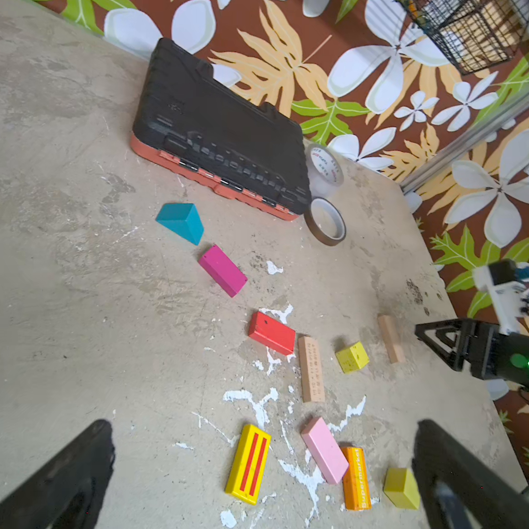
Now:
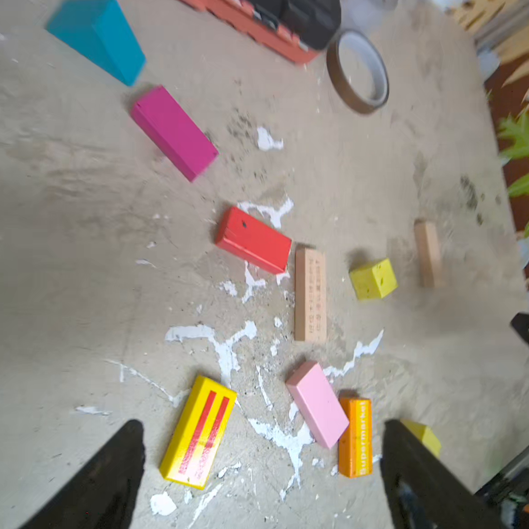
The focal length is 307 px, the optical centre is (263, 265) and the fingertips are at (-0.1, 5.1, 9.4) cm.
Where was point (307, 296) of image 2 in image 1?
[309, 369]
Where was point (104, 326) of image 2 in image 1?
[189, 390]
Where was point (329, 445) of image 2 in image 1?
[337, 483]
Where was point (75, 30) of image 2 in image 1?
[171, 219]
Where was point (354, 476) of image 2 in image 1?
[358, 508]
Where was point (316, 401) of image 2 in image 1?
[324, 447]
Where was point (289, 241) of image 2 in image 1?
[294, 332]
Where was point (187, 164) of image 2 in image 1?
[230, 287]
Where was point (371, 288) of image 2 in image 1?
[351, 363]
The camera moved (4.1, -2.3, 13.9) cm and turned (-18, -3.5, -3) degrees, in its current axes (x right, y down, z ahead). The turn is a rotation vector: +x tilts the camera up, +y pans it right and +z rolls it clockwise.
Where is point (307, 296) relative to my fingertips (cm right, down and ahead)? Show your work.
In image 1: (309, 369)
Lens distortion: small, but non-square pixels can throw off triangulation
Depth ≈ 26.3 cm
Right of the camera ≈ 3.8 cm
Down from the camera ≈ 2.5 cm
From the fingertips = (right, down, depth) - fingertips = (3.8, 2.5, 26.3) - (-0.1, 5.1, 9.4) = (3.9, -2.6, 16.9) cm
Would closing now pinch that exact spot? no
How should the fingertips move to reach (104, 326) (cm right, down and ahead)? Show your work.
In image 1: (189, 390)
Lens distortion: small
Without the rotation = (189, 390) rotated by (18, 3.5, 3) degrees = (210, 283)
Shift in x = 210 - 104 = 106 px
Pixels from centre = 210 - 263 = -53 px
Depth = (focal length * move right - pixels from centre * move ahead) / shift = (307 * 4.1 - (-53) * 13.9) / 106 = (1258.7 - (-736.7)) / 106 = 1995.4 / 106 = 18.8 cm
Right of the camera ≈ -9.7 cm
Down from the camera ≈ 3.5 cm
From the fingertips = (right, down, depth) - fingertips = (-9.7, 3.5, 18.8) - (-0.1, 5.1, 9.4) = (-9.6, -1.6, 9.4) cm
Would closing now pinch that exact spot? no
